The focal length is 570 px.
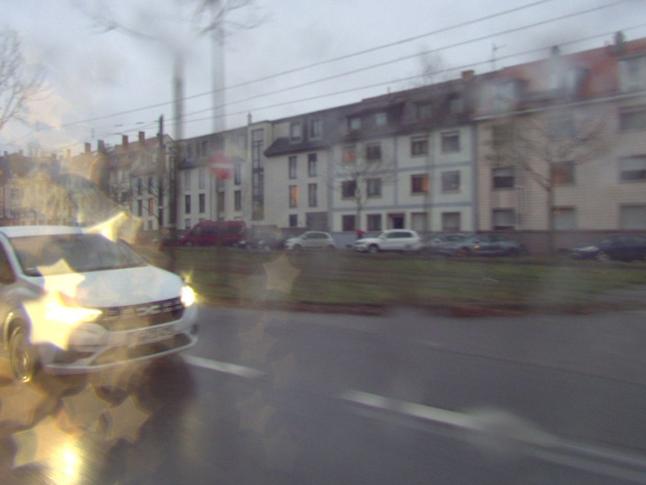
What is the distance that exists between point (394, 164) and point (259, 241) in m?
37.4

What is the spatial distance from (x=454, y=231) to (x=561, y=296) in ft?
111

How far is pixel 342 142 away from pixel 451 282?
37624 millimetres

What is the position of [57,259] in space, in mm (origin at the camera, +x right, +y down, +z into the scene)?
(-3165, 196, 6656)

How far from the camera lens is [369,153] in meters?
40.0

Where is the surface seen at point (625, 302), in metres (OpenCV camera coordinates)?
(4.76, 0.92, 9.16)

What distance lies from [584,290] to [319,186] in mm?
42062

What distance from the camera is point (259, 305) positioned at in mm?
9899

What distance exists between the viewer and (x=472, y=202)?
4284 cm

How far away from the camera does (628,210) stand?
35.9 meters

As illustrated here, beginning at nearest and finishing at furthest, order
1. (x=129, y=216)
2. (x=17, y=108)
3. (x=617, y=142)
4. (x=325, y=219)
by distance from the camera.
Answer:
(x=17, y=108), (x=617, y=142), (x=325, y=219), (x=129, y=216)

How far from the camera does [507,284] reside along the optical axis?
44.8 ft

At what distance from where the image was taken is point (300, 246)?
131 ft

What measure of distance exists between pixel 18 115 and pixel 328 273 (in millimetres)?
14568

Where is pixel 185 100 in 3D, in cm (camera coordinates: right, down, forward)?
(-276, -277, 1119)

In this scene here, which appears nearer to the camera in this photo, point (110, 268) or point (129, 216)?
point (110, 268)

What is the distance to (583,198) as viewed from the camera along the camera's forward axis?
3758 cm

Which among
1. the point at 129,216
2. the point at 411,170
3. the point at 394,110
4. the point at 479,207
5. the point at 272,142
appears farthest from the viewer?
the point at 129,216

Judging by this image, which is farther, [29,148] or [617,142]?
[29,148]

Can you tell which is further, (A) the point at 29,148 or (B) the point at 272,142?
(A) the point at 29,148

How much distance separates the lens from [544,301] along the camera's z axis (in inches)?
359

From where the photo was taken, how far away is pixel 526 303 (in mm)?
9068

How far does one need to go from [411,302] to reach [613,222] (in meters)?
32.0
